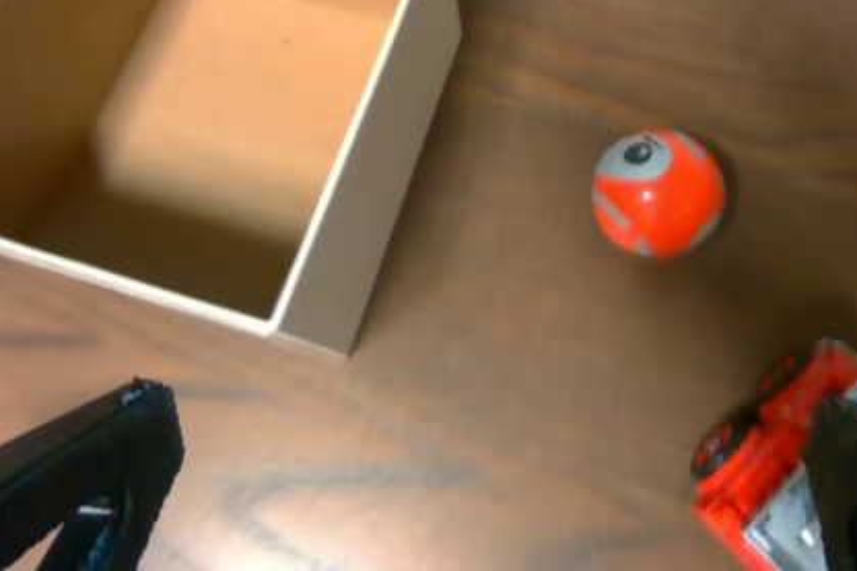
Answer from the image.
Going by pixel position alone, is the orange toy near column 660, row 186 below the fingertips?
no
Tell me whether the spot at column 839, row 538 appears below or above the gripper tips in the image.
below
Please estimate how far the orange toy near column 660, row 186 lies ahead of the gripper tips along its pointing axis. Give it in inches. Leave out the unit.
7.4
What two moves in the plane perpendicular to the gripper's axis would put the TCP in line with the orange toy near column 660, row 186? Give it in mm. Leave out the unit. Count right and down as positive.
(+72, +42)
